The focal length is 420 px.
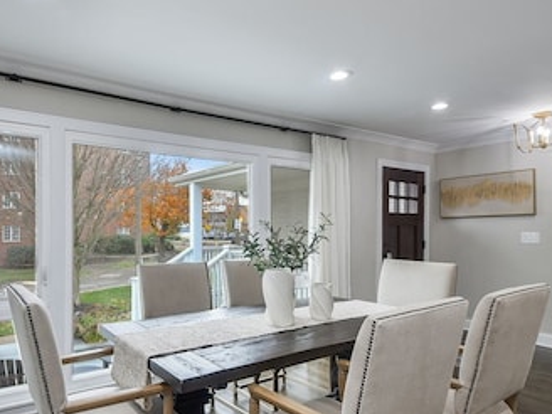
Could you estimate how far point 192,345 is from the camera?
1936mm

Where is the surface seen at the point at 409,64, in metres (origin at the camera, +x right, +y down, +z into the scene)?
(0.89, -0.99, 3.25)

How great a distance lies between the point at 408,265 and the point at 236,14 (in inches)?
87.4

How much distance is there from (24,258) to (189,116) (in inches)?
72.7

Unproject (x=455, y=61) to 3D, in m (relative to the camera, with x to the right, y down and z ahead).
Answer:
(1.18, -0.99, 3.24)

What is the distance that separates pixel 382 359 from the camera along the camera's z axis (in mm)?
1331

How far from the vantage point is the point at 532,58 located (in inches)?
128

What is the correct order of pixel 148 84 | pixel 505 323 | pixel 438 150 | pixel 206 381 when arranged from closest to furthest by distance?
pixel 206 381
pixel 505 323
pixel 148 84
pixel 438 150

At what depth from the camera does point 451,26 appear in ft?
8.83

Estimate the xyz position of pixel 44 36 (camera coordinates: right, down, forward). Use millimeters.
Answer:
(-1405, -1028, 2365)

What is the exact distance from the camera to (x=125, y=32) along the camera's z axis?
7.94 feet

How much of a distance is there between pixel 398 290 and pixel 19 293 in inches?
109

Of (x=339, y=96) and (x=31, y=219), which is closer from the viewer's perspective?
(x=31, y=219)

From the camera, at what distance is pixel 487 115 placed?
467 centimetres

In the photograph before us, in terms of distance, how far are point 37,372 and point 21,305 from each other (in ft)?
0.82

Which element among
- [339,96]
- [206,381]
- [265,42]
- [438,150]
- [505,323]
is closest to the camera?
[206,381]

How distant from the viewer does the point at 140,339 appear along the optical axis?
1989 millimetres

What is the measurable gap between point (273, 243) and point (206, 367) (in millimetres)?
939

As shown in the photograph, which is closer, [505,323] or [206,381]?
[206,381]

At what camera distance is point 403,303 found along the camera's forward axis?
337cm

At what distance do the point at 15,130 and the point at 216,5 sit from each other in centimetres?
166

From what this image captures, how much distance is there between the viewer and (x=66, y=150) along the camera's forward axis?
292 cm

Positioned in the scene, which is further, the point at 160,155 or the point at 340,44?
the point at 160,155
